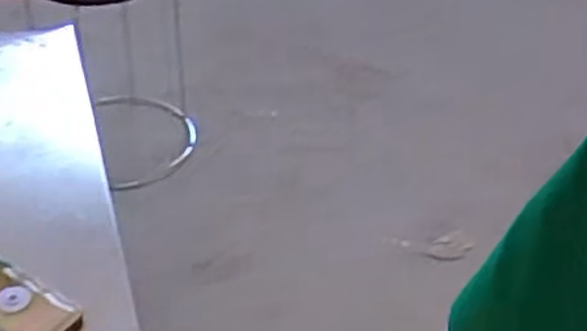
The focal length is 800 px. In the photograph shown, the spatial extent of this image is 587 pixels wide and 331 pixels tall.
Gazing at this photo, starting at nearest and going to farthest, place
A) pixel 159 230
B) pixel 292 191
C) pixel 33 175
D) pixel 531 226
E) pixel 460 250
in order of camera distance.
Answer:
pixel 531 226 < pixel 33 175 < pixel 460 250 < pixel 159 230 < pixel 292 191

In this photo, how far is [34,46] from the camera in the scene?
4.303ft

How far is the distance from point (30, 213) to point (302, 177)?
1.039m

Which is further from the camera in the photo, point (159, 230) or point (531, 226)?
point (159, 230)

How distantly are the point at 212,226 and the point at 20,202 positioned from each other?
81.7 cm

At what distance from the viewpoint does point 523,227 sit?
0.407 metres

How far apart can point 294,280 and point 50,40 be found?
66.8 centimetres

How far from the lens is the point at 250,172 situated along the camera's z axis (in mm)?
2018

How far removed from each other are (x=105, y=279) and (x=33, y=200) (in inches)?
7.62

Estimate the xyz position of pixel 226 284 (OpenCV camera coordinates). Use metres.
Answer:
(-0.137, 0.243, 1.622)

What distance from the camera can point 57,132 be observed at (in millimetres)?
1232

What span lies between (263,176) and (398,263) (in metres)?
0.531

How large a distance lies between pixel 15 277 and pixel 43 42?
571 mm

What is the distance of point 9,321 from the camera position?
821 millimetres

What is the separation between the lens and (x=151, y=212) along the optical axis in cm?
183.3

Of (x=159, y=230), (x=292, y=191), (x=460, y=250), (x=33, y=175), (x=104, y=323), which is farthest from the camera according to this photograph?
(x=292, y=191)

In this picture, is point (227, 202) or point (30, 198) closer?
point (30, 198)

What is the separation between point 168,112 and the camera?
2.123m

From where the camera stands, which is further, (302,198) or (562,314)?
(302,198)

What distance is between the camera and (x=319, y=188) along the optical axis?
6.957 feet

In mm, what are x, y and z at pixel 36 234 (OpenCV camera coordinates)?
(-374, 100, 1151)

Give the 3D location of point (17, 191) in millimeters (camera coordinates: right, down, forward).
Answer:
(-385, 36, 1110)

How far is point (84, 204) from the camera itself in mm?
1160
